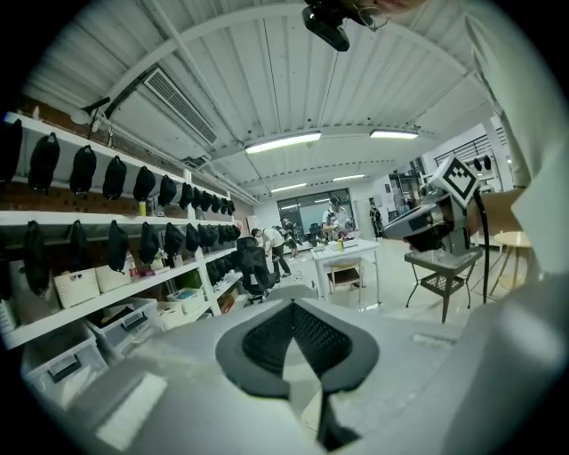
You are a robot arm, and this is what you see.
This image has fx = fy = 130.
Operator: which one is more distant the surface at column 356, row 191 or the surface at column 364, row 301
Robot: the surface at column 356, row 191
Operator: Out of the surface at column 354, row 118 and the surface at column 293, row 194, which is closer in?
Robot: the surface at column 354, row 118
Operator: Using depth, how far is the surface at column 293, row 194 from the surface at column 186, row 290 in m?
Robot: approx. 4.10 m
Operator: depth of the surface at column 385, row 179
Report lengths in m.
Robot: approx. 4.46 m
